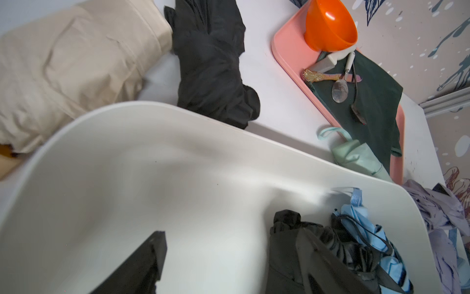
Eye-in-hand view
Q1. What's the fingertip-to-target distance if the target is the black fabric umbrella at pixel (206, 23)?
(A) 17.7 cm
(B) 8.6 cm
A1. A

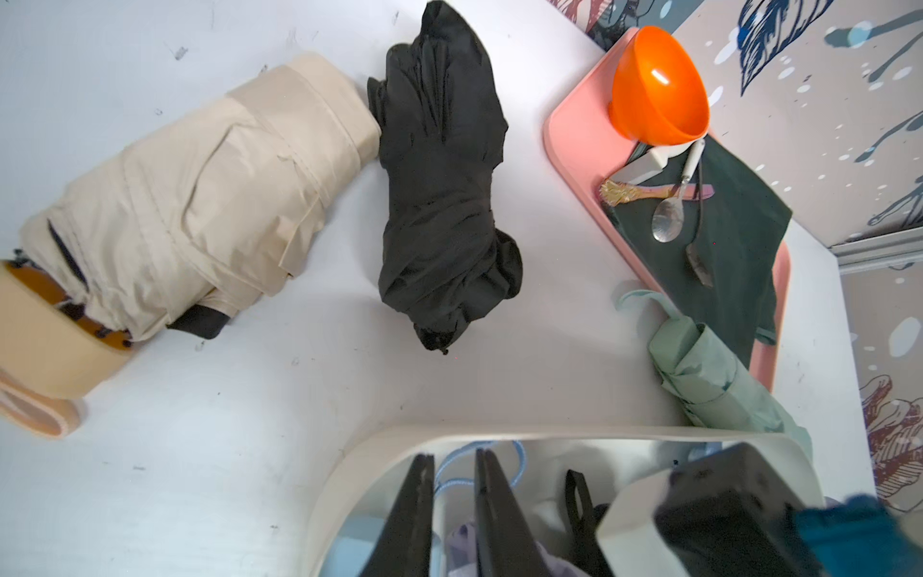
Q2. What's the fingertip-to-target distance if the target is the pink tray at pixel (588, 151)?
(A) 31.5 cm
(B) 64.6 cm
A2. A

